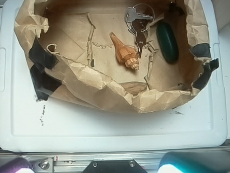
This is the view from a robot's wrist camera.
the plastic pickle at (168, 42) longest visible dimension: 79 millimeters
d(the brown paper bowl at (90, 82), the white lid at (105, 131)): 134 millimeters
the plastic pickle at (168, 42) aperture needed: 29 millimeters
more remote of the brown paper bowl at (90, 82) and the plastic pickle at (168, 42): The plastic pickle
